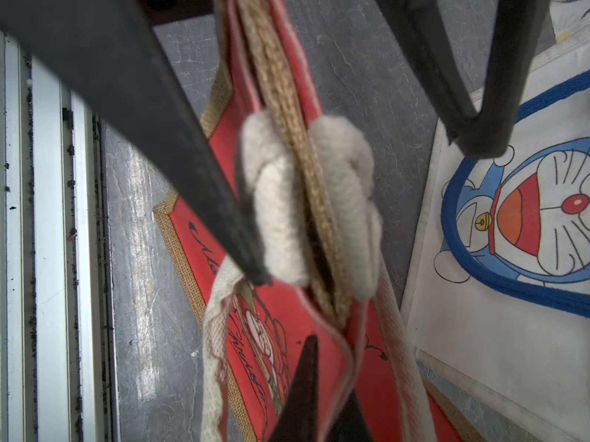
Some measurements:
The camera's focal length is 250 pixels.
[request] Depth-wise, the surface at 42,176 or the surface at 588,344: which comes first?
a) the surface at 42,176 b) the surface at 588,344
[reply] b) the surface at 588,344
[request] What's the distance to the surface at 444,41 from the camera position?
a) 89 mm b) 159 mm
[reply] a) 89 mm
[request] depth from camera for the surface at 137,229
a) 265 mm b) 121 mm c) 55 mm d) 581 mm
[reply] a) 265 mm
[request] Can you tell how far the surface at 82,197 is from the camera?
a) 258 mm b) 162 mm
[reply] a) 258 mm
[request] From the camera, how far is the surface at 336,383?
a) 72 mm b) 22 mm c) 40 mm
[reply] a) 72 mm
